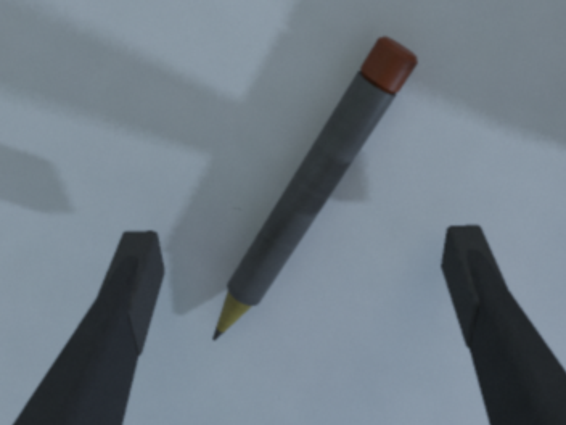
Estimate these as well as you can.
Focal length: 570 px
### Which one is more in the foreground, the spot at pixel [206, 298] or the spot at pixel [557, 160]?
The spot at pixel [206, 298] and the spot at pixel [557, 160] differ in depth, and the closer of them is the spot at pixel [557, 160].

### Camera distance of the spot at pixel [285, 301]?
The spot at pixel [285, 301] has a depth from the camera of 16.3 cm.

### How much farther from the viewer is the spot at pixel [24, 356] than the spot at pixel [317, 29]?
Depth-wise, the spot at pixel [24, 356] exceeds the spot at pixel [317, 29] by 4.9 cm.

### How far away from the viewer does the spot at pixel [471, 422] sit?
The spot at pixel [471, 422] lies at roughly 18.8 cm from the camera.

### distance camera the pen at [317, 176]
The range from the camera to the pen at [317, 176] is 13.2 cm.

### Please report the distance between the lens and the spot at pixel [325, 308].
The image puts the spot at pixel [325, 308] at a depth of 16.4 cm.

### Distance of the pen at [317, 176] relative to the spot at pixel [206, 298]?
Measured point to point, the spot at pixel [206, 298] and the pen at [317, 176] are 5.4 cm apart.

